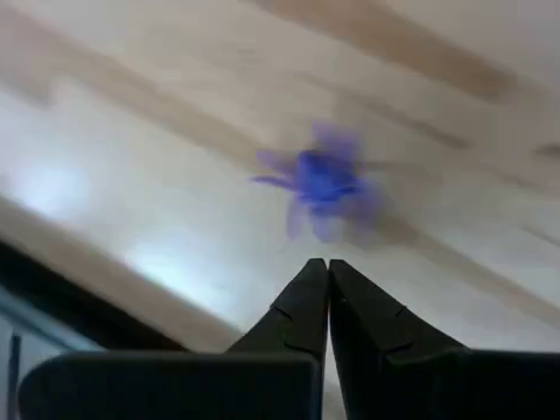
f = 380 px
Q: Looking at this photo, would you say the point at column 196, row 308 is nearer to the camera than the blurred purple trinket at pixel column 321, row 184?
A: No
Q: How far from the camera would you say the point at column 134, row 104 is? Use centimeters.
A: 11.0 centimeters
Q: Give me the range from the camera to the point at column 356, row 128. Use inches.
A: 3.6 inches
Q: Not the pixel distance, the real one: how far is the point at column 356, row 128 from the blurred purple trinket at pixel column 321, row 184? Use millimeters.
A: 18 millimeters
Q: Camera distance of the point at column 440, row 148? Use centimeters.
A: 8.8 centimeters
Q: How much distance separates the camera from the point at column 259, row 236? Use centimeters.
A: 11.6 centimeters
